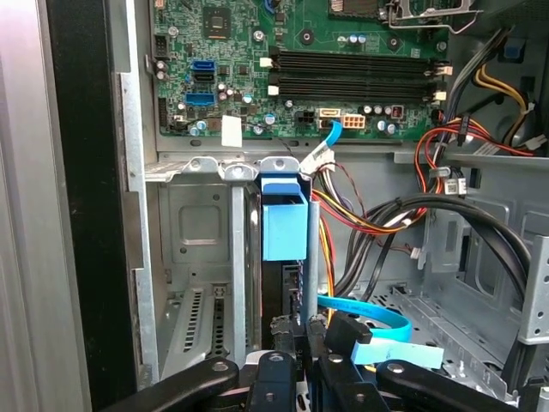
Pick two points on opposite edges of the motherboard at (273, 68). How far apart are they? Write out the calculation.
Actual span ≈ 23.8 cm
Opposite edges: (154, 67), (446, 70)
Span in the image = √((446 − 154)² + (70 − 67)²) = 292 px
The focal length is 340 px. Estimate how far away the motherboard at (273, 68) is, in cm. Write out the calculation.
Depth = focal length × actual span / span in the image = 340 × 23.8 / 292 = 27.7 cm
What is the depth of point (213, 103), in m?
0.27
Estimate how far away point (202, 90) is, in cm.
27.2
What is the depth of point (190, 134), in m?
0.28
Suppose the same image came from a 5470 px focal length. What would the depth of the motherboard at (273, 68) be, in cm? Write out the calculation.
Depth = focal length × actual span / span in the image = 5470 × 23.8 / 292 = 445.8 cm
